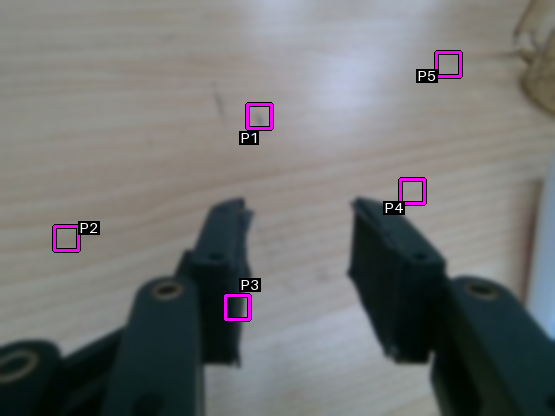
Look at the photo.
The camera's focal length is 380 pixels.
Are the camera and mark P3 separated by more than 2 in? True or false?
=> True
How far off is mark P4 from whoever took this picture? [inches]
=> 8.1
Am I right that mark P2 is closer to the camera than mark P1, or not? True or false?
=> True
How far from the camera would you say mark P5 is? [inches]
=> 11.3
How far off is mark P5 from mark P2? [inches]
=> 11.1
